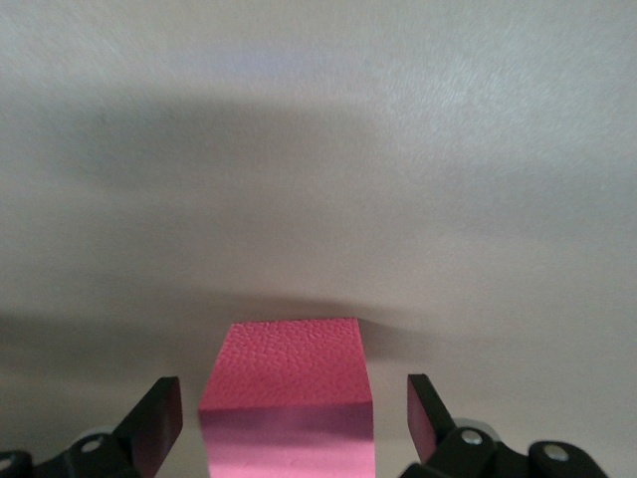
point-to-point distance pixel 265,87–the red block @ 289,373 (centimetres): 11.1
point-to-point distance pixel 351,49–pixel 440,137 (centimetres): 4.9
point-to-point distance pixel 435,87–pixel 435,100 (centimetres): 0.5
